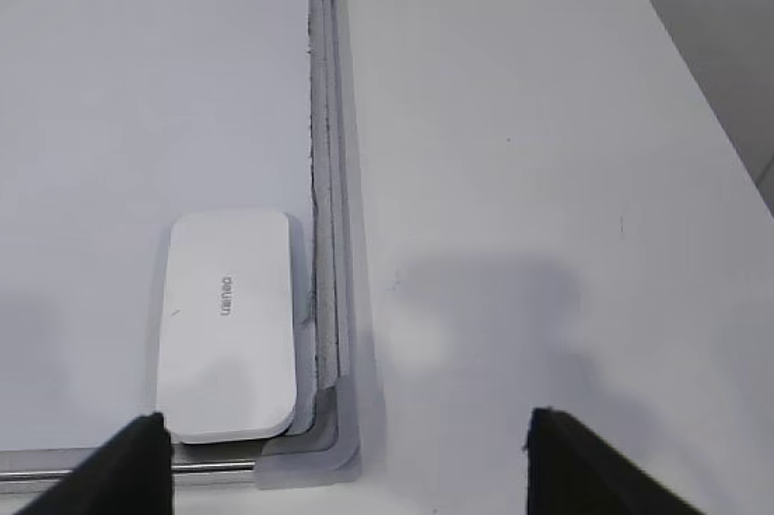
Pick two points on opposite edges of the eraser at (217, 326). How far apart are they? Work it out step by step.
Physical span ≈ 6.1 cm
Opposite edges: (161, 326), (291, 326)
Apparent span = 291 − 161 = 130 px
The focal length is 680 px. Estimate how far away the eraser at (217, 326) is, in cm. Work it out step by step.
Depth = focal length × physical span ÷ apparent span = 680 × 6.1 ÷ 130 = 31.9 cm
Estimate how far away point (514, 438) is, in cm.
32.5
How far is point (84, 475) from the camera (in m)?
0.10
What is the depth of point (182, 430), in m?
0.30
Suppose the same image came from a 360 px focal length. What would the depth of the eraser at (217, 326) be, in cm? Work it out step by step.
Depth = focal length × physical span ÷ apparent span = 360 × 6.1 ÷ 130 = 16.9 cm
